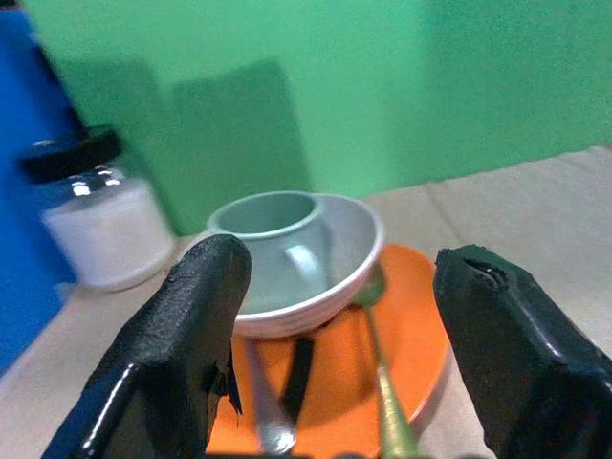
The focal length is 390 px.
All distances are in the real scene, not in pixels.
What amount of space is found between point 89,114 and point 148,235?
142 millimetres

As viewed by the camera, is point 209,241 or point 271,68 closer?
point 209,241

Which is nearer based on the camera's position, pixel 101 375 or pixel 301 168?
pixel 101 375

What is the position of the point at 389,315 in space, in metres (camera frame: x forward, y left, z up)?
(0.293, -0.061, -0.064)

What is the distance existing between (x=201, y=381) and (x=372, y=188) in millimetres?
424

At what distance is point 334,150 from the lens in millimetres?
450

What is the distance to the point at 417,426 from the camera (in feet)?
0.733

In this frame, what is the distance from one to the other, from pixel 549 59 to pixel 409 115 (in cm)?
15.4

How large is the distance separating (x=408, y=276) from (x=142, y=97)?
32.2 cm

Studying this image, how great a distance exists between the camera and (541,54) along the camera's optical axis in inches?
16.19

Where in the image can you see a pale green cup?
(273, 230)

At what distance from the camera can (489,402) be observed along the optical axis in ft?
0.250

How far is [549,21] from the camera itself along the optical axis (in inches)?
15.57

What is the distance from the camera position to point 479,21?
0.392 metres

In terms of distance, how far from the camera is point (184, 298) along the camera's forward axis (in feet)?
0.228

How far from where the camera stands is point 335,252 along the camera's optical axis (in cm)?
30.6

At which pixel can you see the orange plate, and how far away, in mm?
(411, 345), 262 mm

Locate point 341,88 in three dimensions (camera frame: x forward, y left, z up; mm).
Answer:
(417, -36, 150)

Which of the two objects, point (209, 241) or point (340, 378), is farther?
point (340, 378)
